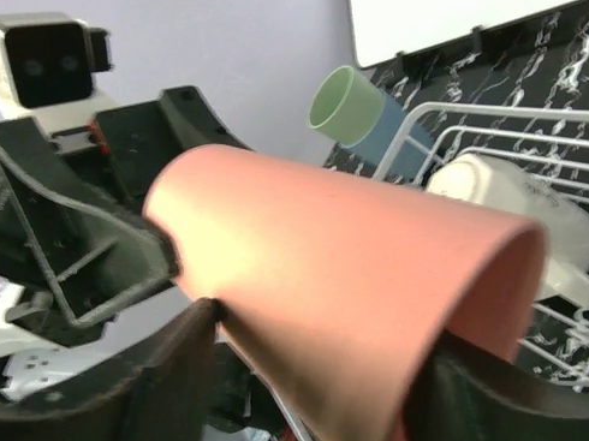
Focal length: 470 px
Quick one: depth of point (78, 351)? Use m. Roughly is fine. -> About 0.52 meters from the camera.
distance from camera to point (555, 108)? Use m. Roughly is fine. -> It's roughly 0.45 meters from the lens.
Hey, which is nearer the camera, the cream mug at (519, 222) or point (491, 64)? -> The cream mug at (519, 222) is closest.
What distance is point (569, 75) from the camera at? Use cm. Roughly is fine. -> About 46 centimeters from the camera.
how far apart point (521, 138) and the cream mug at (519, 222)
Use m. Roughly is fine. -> Straight line: 0.42 meters.
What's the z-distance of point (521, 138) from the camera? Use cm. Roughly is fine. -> Around 48 centimeters.
